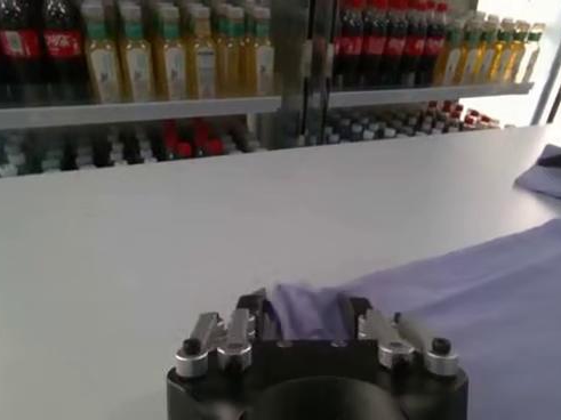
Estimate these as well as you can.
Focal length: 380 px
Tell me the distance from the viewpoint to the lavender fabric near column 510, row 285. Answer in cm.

26.8 cm

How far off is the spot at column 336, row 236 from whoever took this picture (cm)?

30.5 cm

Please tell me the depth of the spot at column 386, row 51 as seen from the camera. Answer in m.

1.072 m

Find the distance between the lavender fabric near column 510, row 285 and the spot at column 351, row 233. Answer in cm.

12.0 cm

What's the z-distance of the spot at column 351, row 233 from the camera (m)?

0.310 m

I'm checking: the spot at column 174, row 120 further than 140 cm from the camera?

No

